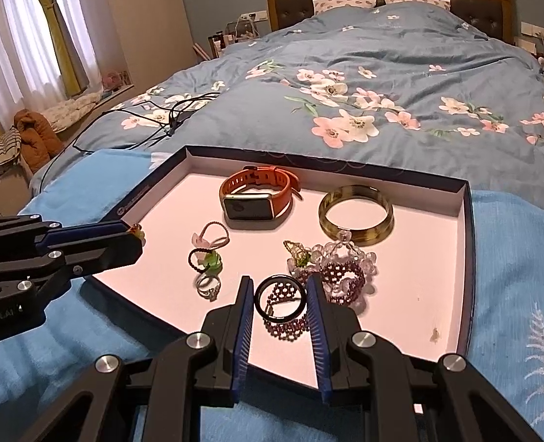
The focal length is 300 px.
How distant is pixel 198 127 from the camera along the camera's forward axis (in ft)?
1.776

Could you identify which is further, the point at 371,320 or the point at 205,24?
the point at 205,24

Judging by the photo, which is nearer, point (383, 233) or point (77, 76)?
point (383, 233)

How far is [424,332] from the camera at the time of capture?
6.26 inches

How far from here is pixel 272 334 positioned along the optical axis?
180 millimetres

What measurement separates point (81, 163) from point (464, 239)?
544mm

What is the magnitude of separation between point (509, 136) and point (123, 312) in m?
0.707

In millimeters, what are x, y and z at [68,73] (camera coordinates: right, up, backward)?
(-1686, 1194, -1824)

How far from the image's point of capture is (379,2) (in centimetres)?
148.5

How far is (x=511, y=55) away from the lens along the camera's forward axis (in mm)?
794

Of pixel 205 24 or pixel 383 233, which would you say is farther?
pixel 205 24

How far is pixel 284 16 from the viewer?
74.79 inches

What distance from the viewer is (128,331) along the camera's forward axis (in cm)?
19.5

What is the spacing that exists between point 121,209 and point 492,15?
2215 millimetres

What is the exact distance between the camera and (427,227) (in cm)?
22.0

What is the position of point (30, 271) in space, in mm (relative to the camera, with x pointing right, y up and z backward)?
(-106, -23, -99)

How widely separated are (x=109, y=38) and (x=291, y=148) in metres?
2.409
